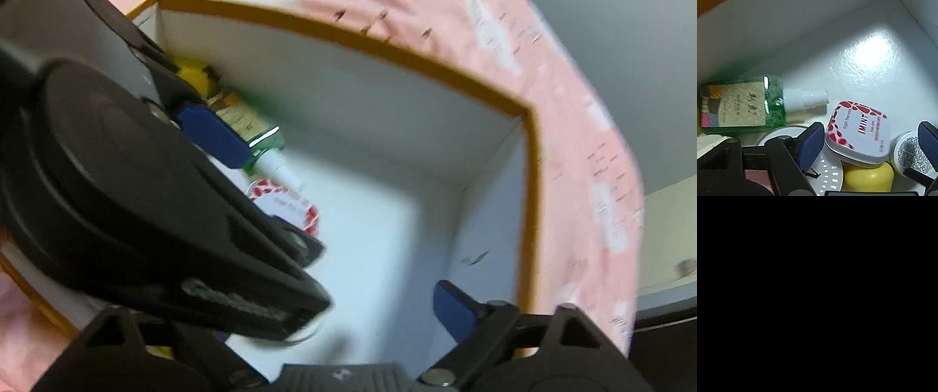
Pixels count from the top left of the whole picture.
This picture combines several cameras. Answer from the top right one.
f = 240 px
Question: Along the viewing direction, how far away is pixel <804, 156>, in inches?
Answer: 5 inches

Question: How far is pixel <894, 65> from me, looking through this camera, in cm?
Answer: 22 centimeters

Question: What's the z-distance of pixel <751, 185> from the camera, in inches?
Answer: 3 inches

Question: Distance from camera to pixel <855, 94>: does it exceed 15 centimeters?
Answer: yes

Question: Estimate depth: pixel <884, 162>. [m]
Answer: 0.17 meters

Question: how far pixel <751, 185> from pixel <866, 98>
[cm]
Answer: 16 centimeters

